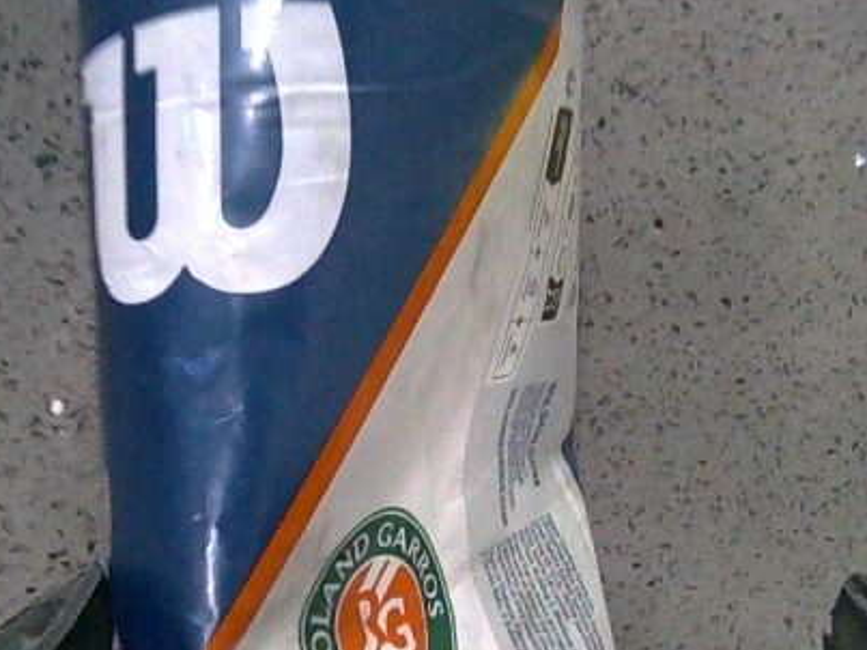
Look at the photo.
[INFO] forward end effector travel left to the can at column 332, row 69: 1.2 cm
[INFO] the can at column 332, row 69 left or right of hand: left
